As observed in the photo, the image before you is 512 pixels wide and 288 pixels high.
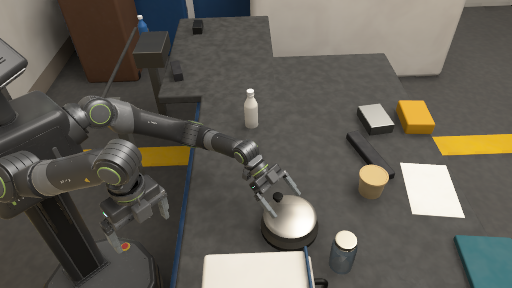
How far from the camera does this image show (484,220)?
225.3 centimetres

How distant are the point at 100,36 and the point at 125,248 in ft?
6.656

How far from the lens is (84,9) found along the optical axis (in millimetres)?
3000

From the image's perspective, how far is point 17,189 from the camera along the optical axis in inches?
29.55

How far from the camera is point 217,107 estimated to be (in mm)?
1848

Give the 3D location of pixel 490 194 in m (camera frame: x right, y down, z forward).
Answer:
(1.492, 0.321, 2.398)

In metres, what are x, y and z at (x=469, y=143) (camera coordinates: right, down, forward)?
(1.553, -0.004, 2.743)

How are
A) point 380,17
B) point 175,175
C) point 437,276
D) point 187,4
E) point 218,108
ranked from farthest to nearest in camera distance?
point 187,4, point 380,17, point 175,175, point 218,108, point 437,276

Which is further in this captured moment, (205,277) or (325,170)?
(325,170)

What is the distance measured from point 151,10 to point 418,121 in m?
2.730

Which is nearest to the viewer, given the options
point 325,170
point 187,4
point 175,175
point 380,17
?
point 325,170

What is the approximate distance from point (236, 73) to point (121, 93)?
166.8 cm

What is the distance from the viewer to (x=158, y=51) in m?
2.066

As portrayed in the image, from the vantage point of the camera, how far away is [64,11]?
300.6cm

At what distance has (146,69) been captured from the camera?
363.6 cm

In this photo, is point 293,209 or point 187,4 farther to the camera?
point 187,4

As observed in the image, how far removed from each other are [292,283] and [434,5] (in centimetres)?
286.5

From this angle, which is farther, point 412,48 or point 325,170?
point 412,48

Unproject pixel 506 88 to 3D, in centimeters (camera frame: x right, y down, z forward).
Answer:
(216.4, -47.9, 325.8)

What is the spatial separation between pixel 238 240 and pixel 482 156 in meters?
2.159

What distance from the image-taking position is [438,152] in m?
1.578

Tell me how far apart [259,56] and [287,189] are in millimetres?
1031

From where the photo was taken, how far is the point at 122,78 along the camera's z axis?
3434mm
